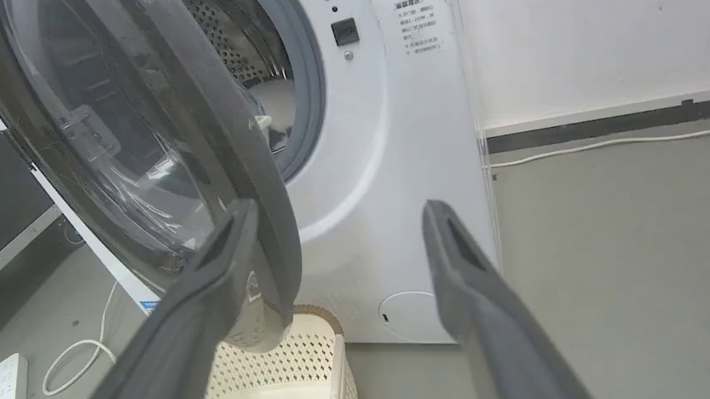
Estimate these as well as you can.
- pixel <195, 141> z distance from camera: 7.8in
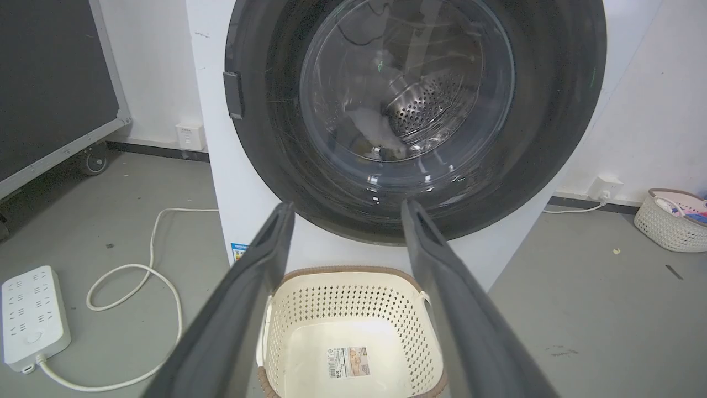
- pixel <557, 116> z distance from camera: 13.9in
